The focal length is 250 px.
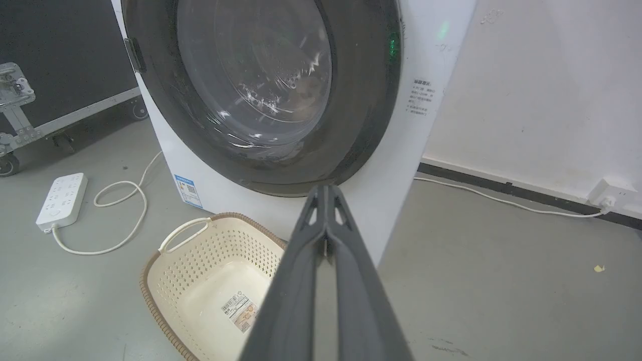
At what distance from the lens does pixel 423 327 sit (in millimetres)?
549

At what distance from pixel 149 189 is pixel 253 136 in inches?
22.83

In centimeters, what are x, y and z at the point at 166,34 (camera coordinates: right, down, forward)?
(-27.4, -25.9, 42.5)

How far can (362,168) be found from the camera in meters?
0.438

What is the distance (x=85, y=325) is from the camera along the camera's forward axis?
19.84 inches

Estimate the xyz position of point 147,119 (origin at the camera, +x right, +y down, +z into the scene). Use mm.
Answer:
(-899, -311, 1253)

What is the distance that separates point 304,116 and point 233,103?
0.171 metres

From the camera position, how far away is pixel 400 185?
0.429m

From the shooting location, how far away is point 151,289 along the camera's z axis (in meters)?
0.443

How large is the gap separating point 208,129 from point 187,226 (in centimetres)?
21.3

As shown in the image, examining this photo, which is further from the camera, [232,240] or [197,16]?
[232,240]

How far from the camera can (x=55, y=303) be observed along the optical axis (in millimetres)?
532

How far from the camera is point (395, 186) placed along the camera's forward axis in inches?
17.11

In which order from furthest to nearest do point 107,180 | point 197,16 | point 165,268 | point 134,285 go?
point 107,180, point 134,285, point 165,268, point 197,16

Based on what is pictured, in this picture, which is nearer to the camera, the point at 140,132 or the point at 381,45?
the point at 381,45

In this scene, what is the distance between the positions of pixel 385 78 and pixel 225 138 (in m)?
0.346

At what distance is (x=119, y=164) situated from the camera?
0.950 meters
